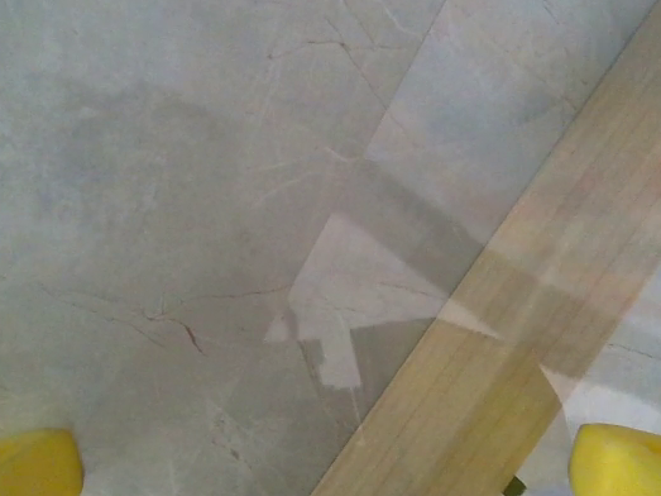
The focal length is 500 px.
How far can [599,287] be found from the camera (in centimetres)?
9.3

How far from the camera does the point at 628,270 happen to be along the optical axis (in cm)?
9.4

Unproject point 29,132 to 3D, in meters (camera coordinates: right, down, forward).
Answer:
(-0.050, -0.019, 0.080)

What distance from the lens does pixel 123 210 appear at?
3.42 inches

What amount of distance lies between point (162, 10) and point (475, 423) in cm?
9.1

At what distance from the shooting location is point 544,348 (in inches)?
3.57

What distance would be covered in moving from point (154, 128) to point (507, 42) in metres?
0.074

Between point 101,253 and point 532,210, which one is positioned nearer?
point 101,253

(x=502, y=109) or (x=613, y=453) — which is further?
(x=502, y=109)

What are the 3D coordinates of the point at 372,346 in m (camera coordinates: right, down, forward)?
(0.009, 0.021, 0.108)

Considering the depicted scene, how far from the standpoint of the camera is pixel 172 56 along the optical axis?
0.086m

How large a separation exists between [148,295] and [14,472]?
3.4cm

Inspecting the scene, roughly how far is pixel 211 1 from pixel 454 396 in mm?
84

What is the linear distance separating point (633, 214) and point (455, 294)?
1.47 inches

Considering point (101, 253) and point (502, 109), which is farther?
point (502, 109)

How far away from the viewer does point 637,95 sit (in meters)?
0.103

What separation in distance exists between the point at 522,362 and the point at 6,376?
92 mm

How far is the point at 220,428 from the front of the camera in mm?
99

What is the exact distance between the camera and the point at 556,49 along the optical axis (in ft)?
0.364

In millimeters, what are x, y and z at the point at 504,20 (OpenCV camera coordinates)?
(36, -47, 106)

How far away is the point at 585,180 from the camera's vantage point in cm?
10.0
